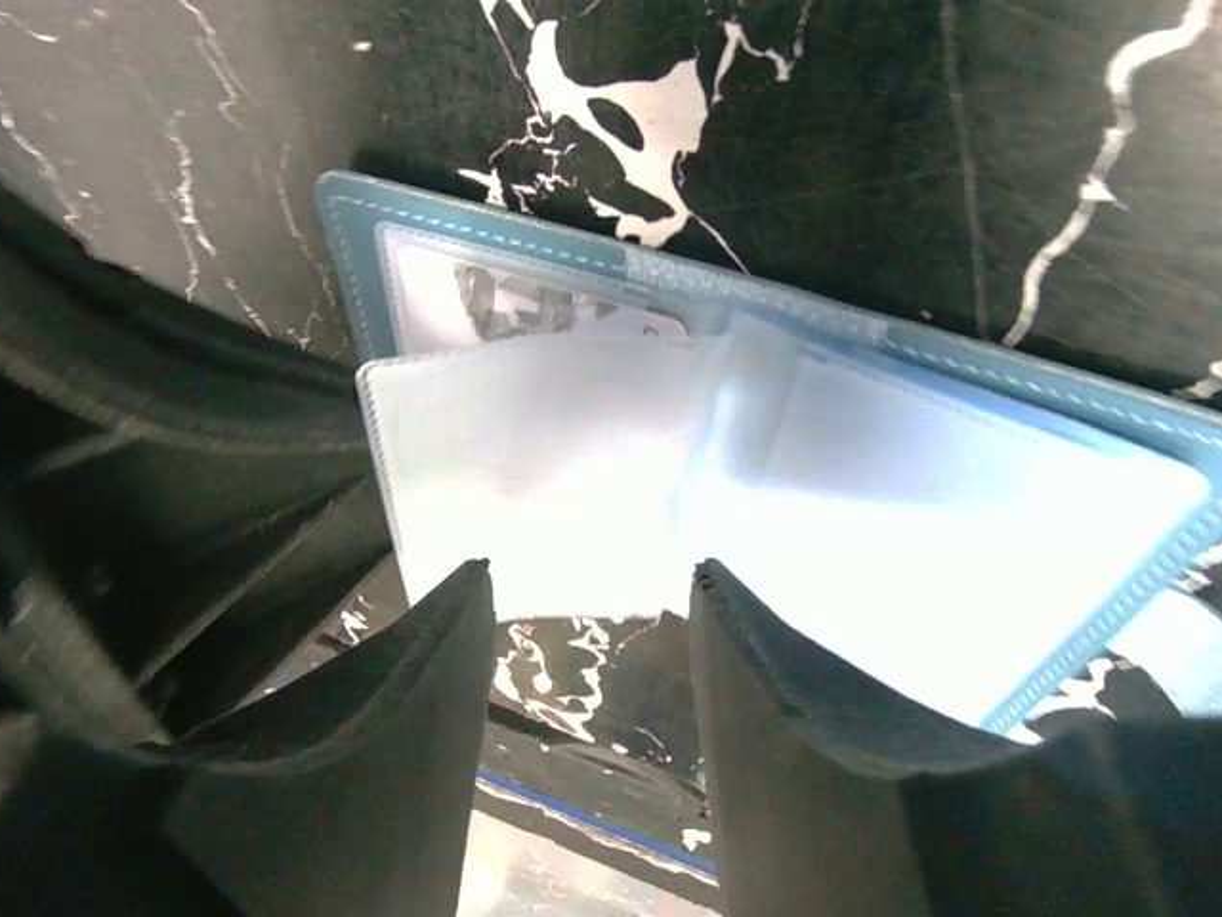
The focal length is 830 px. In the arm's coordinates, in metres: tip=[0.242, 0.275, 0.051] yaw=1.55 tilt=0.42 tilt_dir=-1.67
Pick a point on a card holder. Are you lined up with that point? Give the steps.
Card holder: pixel (1005, 425)
Going straight down, the gripper lands at: (646, 464)
Error right in the image ≈ 0.057 m
Error up in the image ≈ 0.034 m
Image right, in the arm's axes = (cos(yaw), sin(yaw)) = (cos(1.55), sin(1.55)) = (0.021, 1.000)
Image up, in the arm's axes = (-sin(yaw), cos(yaw)) = (-1.000, 0.021)
Move = error right · image right + error up · image up = 0.057 · (0.021, 1.000) + 0.034 · (-1.000, 0.021) = (-0.033, 0.058) m
Target = tip + move = (0.242, 0.275) + (-0.033, 0.058) = (0.209, 0.333) m
Length of the move = √((-0.033)² + 0.058²) = 0.067 m
Lined up (within 0.02 m)? 0.067 ≥ 0.02, so no
